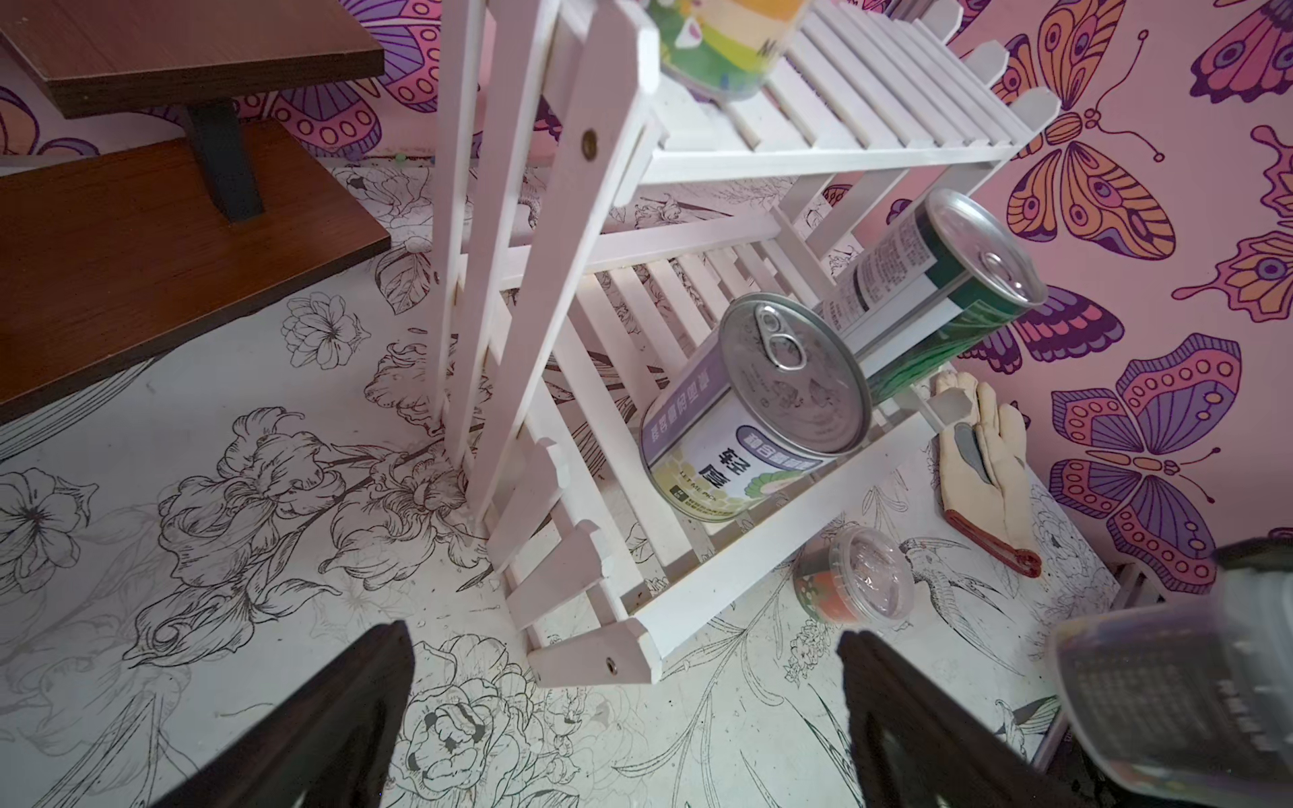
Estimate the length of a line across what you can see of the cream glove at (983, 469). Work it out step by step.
Physical span: about 23.9 cm
Opposite edges: (972, 375), (995, 557)
Span in pixels = sqrt((995 - 972)^2 + (557 - 375)^2) = 183 px
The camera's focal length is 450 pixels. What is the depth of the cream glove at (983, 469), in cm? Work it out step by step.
Depth = focal length * physical span / span in pixels = 450 * 23.9 / 183 = 58.8 cm
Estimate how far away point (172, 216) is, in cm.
32.0
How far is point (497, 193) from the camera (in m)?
0.151
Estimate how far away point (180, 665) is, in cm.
23.3
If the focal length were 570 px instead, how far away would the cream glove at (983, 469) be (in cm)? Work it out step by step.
Depth = focal length * physical span / span in pixels = 570 * 23.9 / 183 = 74.4 cm
